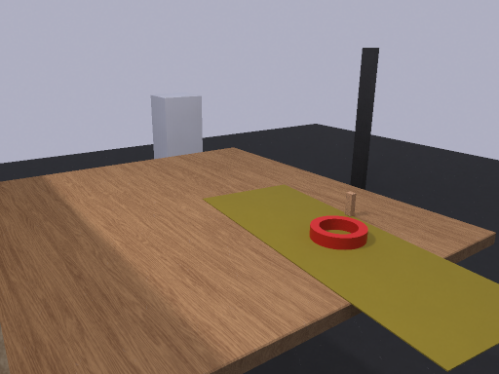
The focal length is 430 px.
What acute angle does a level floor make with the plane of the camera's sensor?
Around 72 deg

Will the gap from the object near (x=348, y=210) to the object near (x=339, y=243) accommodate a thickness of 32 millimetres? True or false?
True

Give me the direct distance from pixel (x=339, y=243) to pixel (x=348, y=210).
Around 179 millimetres

